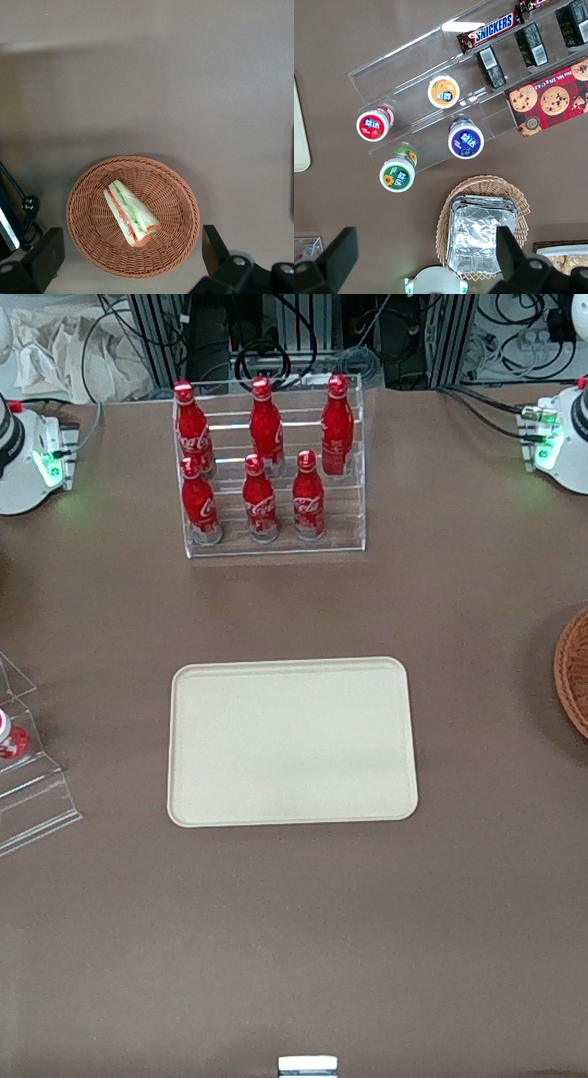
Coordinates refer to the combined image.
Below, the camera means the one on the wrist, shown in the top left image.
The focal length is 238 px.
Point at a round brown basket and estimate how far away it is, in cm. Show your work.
Position in the image: (177, 239)
Opposite edges: (78, 180), (189, 254)
Span in pixels = √((189 - 78)² + (254 - 180)²) = 133 px
Actual span ≈ 29.5 cm
Distance = focal length · actual span / span in pixels = 238 · 29.5 / 133 = 52.8 cm
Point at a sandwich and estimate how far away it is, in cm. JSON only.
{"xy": [130, 212], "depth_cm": 47.6}
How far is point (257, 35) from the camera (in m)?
0.48
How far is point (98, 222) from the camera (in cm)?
57.1
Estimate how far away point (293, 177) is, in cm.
53.7
